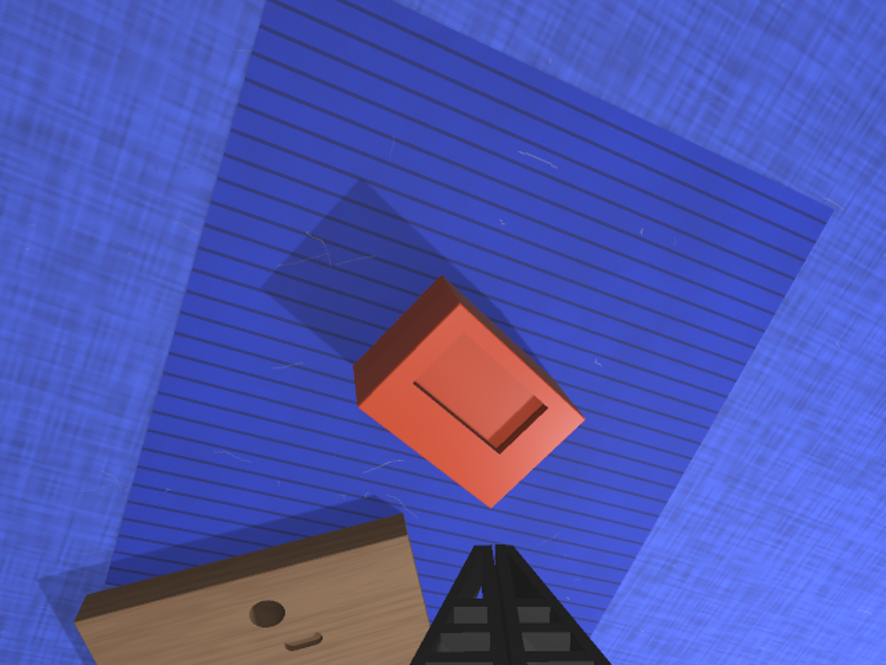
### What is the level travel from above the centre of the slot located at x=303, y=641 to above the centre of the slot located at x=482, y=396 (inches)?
7.3

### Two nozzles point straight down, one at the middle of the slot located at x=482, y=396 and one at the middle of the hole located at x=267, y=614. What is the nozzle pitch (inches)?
7.0

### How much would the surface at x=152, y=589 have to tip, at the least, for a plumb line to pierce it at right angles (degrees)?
90

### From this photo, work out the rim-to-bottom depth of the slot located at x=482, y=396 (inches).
0.2

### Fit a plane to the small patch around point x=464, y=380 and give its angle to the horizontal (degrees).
0

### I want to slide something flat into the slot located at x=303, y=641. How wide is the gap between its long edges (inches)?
0.4

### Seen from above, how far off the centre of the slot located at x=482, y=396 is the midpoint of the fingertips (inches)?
1.6

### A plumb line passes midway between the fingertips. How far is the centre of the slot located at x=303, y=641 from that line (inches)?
7.7

